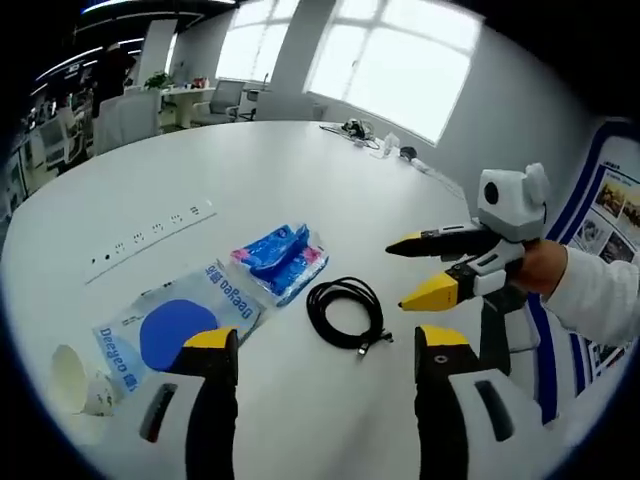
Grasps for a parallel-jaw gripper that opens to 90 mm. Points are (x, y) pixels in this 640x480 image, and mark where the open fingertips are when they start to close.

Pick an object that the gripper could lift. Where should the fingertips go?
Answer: [[357, 315], [385, 310]]

